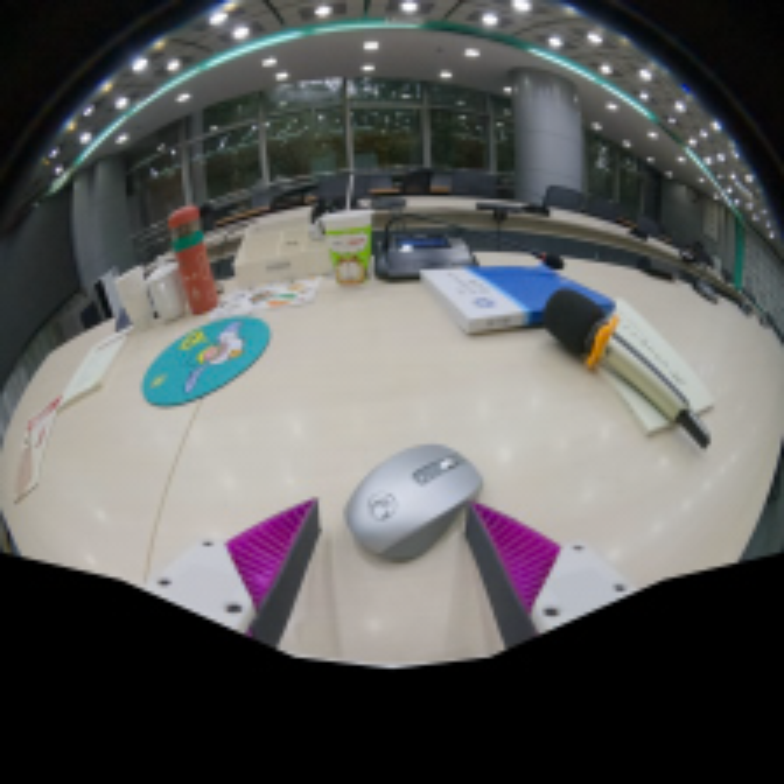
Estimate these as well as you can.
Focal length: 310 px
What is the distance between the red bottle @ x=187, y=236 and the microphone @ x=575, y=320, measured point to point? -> roughly 0.636 m
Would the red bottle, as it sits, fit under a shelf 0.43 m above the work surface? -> yep
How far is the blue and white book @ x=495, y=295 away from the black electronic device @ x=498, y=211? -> roughly 1.436 m
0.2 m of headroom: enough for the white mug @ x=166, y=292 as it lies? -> yep
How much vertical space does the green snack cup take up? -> roughly 0.127 m
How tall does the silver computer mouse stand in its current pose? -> roughly 0.033 m
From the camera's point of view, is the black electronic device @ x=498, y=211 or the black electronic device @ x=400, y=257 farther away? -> the black electronic device @ x=498, y=211
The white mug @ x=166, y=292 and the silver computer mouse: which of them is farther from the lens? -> the white mug
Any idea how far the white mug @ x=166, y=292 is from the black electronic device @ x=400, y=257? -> roughly 0.477 m
